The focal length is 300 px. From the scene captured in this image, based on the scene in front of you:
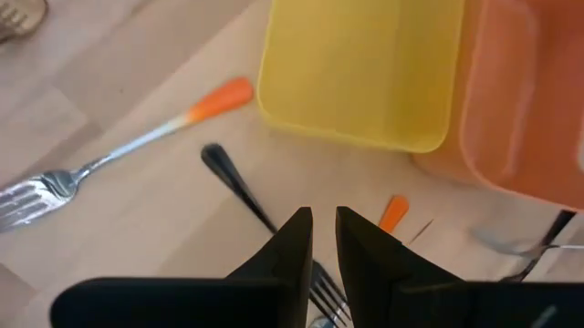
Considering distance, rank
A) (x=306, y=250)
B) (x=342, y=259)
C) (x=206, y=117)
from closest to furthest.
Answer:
(x=306, y=250)
(x=342, y=259)
(x=206, y=117)

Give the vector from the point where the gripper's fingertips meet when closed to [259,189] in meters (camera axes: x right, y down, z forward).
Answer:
(-0.038, -0.001, 0.124)

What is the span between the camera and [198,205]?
224 mm

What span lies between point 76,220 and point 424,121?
25.8 cm

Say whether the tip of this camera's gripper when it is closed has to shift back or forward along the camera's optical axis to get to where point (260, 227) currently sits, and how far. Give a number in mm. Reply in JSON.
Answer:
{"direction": "forward", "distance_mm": 125}

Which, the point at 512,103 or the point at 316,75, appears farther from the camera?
the point at 512,103

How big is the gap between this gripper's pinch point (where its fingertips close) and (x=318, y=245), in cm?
14.3

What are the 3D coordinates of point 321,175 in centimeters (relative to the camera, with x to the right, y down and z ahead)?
(2.2, 0.7, 24.4)

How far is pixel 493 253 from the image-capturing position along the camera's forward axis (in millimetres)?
284

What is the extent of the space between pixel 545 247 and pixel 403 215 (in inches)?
6.68

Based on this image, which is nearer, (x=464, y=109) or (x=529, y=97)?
(x=464, y=109)

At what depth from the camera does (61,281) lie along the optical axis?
0.674ft

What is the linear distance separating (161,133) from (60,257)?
11.1 cm

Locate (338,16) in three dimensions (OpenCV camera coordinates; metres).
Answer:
(0.037, -0.126, 0.246)

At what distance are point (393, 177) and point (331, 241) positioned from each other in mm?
78

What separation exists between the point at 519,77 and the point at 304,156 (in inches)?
9.10

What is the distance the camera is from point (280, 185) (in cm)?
23.7

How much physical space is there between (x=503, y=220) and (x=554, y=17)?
19.6 cm

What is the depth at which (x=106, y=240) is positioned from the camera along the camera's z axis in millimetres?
211

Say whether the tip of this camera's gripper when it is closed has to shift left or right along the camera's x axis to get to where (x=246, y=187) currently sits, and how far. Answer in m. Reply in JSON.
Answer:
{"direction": "left", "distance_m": 0.047}

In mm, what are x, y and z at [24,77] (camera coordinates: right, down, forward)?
(-183, -61, 198)

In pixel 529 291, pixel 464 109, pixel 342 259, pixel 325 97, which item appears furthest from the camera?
pixel 325 97

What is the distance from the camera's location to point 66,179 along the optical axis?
203mm

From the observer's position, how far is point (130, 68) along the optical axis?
21.1cm

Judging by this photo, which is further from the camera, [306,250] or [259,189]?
[259,189]

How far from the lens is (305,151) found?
0.790 feet

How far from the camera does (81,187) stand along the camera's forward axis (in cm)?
20.6
